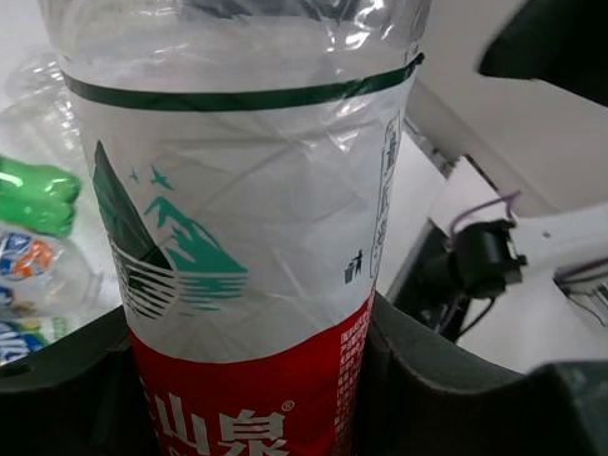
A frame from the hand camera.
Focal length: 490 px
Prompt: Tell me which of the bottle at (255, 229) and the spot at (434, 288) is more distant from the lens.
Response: spot at (434, 288)

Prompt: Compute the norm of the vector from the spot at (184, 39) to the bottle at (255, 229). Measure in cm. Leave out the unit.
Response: 2.7

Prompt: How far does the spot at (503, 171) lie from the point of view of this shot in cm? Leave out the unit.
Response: 87.5

